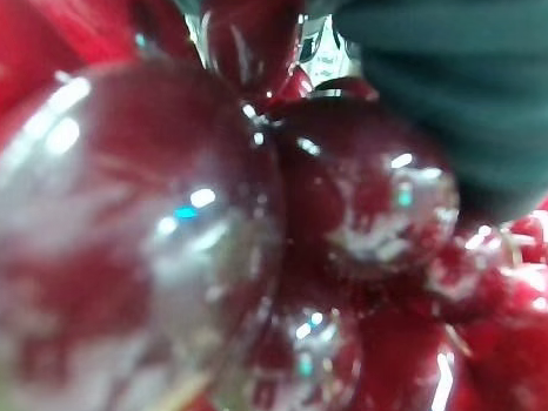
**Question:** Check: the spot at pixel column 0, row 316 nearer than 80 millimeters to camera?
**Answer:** yes

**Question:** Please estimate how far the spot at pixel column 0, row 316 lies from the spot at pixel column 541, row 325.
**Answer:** 78 millimeters

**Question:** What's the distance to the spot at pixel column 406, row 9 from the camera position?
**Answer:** 52 millimeters

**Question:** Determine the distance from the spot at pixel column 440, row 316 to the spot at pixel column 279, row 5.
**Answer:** 65 millimeters

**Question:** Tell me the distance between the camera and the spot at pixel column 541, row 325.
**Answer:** 59 millimeters

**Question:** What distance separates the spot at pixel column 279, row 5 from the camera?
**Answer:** 73 millimeters

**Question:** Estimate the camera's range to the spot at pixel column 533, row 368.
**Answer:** 56 millimeters

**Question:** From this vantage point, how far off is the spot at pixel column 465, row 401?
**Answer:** 58 millimeters

